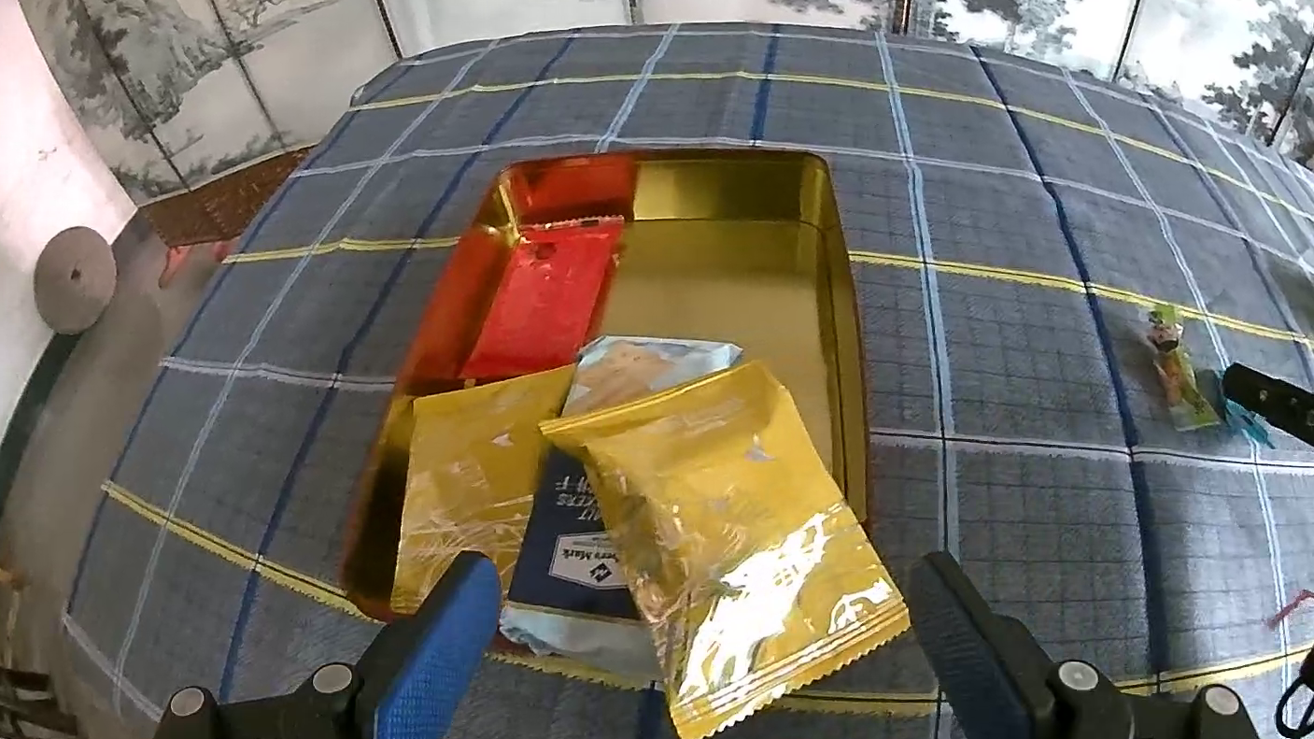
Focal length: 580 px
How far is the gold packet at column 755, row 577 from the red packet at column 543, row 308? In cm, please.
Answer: 18.4 centimeters.
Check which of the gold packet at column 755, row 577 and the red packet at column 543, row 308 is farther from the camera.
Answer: The red packet.
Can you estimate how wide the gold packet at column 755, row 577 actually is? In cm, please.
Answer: 6.1 centimeters.
